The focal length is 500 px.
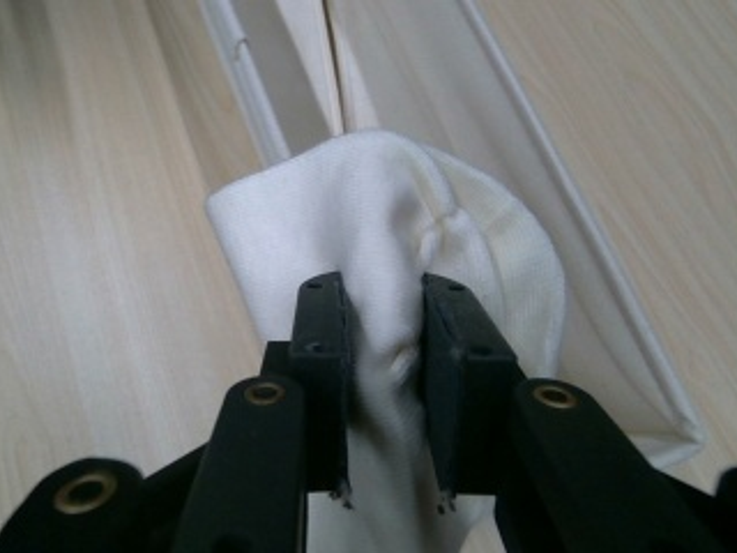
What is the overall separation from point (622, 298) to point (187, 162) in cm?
24.3

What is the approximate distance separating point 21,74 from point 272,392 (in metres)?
0.35

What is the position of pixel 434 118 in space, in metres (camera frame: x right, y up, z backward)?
(0.037, 0.089, -0.287)

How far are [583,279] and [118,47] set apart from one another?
1.035 ft

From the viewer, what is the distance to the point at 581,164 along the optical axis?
31.6 centimetres

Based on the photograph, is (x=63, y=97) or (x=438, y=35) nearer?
(x=438, y=35)

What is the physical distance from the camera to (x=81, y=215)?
11.18 inches

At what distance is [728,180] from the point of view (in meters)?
0.32

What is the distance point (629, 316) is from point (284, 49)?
238mm

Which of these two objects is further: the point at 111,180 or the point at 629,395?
the point at 111,180

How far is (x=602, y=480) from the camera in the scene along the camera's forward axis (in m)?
0.06

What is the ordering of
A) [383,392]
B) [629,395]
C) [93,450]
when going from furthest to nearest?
1. [93,450]
2. [629,395]
3. [383,392]

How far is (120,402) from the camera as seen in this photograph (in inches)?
10.10

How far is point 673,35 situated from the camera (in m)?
0.35

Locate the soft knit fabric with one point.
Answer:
[385, 243]

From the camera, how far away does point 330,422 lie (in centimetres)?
7.4

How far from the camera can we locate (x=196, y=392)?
261 mm

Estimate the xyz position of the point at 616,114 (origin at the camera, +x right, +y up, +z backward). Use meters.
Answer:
(0.156, 0.103, -0.327)
